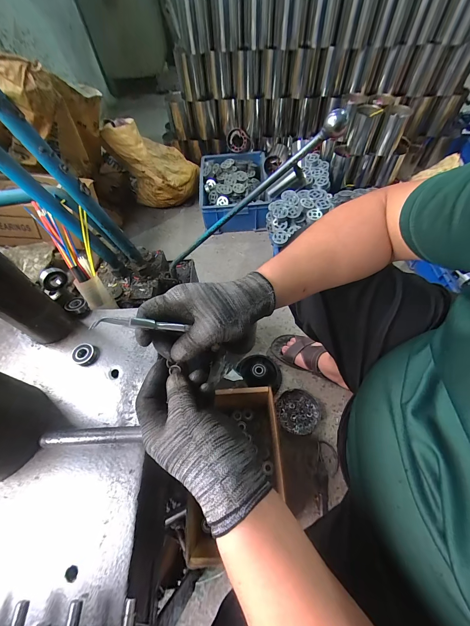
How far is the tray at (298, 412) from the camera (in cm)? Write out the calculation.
Endpoints: (298, 389), (298, 435)
Actual span ~ 13.7 cm
Apparent span = 435 - 389 = 46 px
Focal length ~ 270 px
Distance from the camera = focal length * actual span / apparent span = 270 * 13.7 / 46 = 80.4 cm
